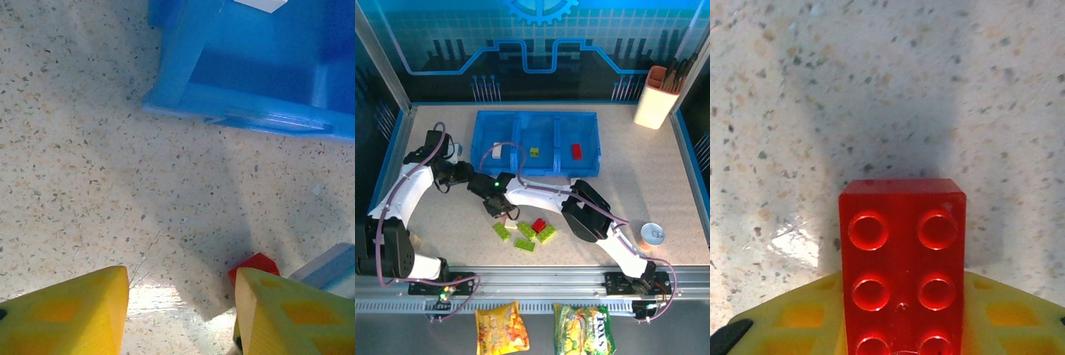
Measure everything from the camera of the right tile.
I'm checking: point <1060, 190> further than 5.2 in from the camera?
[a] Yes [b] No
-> b
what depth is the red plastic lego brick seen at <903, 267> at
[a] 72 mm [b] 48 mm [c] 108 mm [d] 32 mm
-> a
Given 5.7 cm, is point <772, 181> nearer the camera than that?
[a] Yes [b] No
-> b
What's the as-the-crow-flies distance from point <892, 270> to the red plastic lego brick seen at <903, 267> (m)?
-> 0.003 m.
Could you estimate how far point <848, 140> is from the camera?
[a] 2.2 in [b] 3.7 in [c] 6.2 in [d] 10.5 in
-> b
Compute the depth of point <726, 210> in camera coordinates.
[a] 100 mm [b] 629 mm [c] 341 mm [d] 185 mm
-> a
